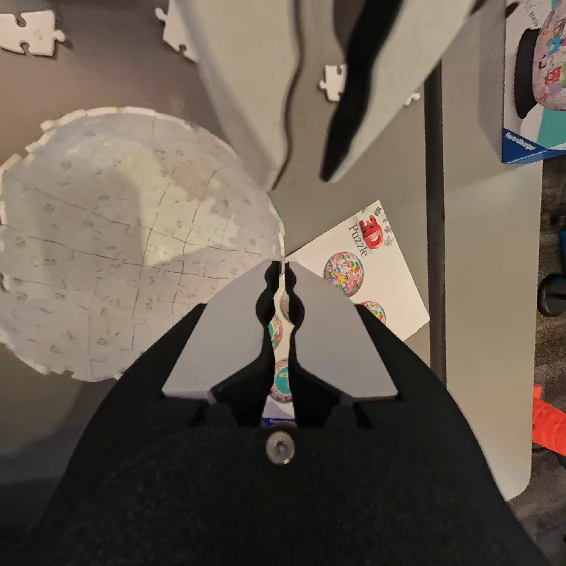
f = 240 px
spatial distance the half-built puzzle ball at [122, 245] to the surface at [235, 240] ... 3 inches
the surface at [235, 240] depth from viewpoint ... 7 inches
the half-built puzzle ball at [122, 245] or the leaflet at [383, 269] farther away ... the leaflet
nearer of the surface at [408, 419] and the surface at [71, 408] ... the surface at [408, 419]
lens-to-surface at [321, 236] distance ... 9 inches
